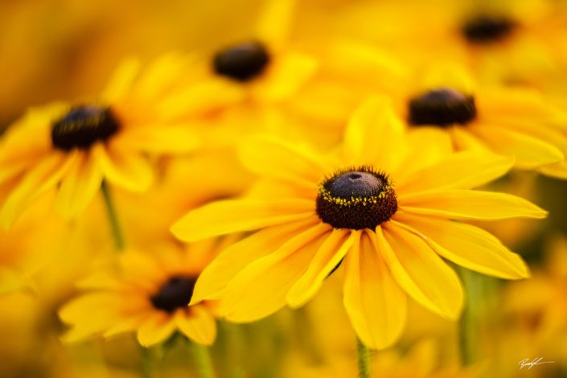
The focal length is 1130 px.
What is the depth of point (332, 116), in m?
0.305
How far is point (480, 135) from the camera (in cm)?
28.3
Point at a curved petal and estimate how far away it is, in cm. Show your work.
Position in the image: (469, 204)
Endpoints: (398, 201), (546, 212)
Span in pixels = √((546 − 398)² + (212 − 201)²) = 148 px
Actual span ≈ 3.1 cm
Distance from the camera = focal length × actual span / span in pixels = 1130 × 3.1 / 148 = 23.7 cm
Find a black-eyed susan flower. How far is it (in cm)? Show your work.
Position in the image: (359, 228)
Endpoints: (175, 234), (539, 208)
Span in pixels = √((539 − 175)² + (234 − 208)²) = 365 px
Actual span ≈ 7.7 cm
Distance from the camera = focal length × actual span / span in pixels = 1130 × 7.7 / 365 = 23.8 cm
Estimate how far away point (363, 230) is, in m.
0.238
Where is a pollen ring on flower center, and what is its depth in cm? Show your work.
Position in the image: (356, 199)
Endpoints: (316, 202), (395, 195)
Span in pixels = √((395 − 316)² + (202 − 195)²) = 79 px
Actual span ≈ 1.7 cm
Distance from the camera = focal length × actual span / span in pixels = 1130 × 1.7 / 79 = 24.3 cm
